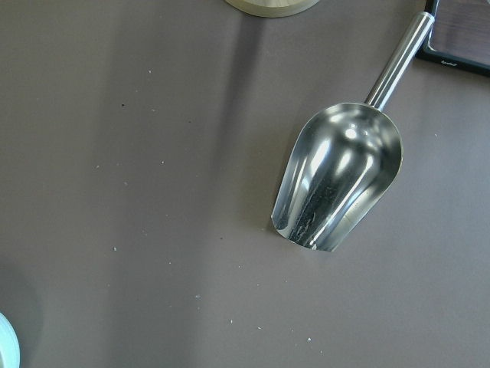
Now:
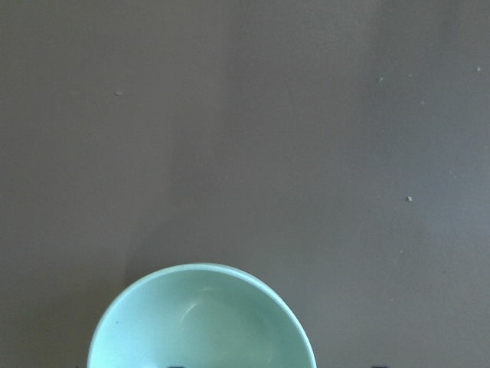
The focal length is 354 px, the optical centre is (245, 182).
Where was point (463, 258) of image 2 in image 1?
[151, 290]
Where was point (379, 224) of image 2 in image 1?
[95, 266]
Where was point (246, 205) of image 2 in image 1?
[2, 251]
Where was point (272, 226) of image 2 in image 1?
[20, 266]
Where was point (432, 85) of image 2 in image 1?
[132, 171]
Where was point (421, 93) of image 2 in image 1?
[124, 176]
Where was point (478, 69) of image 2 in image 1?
[162, 162]
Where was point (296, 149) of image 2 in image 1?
[38, 212]
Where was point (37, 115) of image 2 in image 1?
out of view
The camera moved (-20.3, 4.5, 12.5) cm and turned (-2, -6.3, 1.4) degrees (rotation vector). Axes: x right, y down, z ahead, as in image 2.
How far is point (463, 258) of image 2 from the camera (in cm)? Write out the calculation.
In image 1: (151, 290)
Lens distortion: small
Without the rotation = (151, 290) rotated by (2, 6.3, -1.4) degrees = (195, 276)
Disparity in x = 195 − 463 = -268 px
Pixels from centre = 195 − 245 = -50 px
Depth = (focal length × move right − pixels from centre × move ahead) / disparity = (354 × (-20.3) − (-50) × 12.5) / (-268) = (-7186.2 − (-625)) / (-268) = -6561.2 / (-268) = 24.5 cm
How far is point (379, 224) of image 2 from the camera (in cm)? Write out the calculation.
In image 1: (95, 266)
Lens distortion: small
Without the rotation = (95, 266) rotated by (2, 6.3, -1.4) degrees = (142, 253)
Disparity in x = 142 − 379 = -237 px
Pixels from centre = 142 − 245 = -103 px
Depth = (focal length × move right − pixels from centre × move ahead) / disparity = (354 × (-20.3) − (-103) × 12.5) / (-237) = (-7186.2 − (-1287.5)) / (-237) = -5898.7 / (-237) = 24.9 cm
